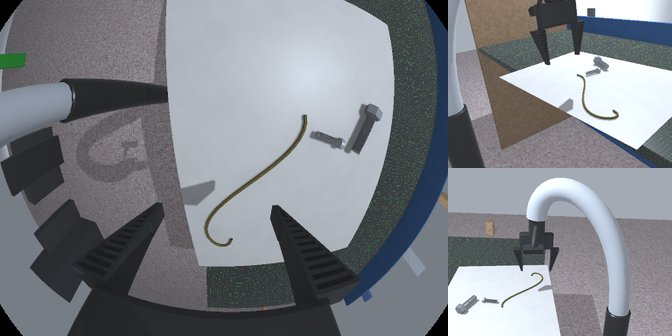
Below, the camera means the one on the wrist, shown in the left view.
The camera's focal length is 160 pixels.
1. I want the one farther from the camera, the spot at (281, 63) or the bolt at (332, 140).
The bolt at (332, 140).
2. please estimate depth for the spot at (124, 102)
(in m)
Approximately 0.363 m.
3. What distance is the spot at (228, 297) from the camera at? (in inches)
Approximately 18.4 in.
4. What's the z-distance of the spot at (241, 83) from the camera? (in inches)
Approximately 8.0 in.
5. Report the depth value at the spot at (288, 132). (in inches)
Approximately 9.1 in.
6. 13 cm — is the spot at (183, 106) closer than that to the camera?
No.
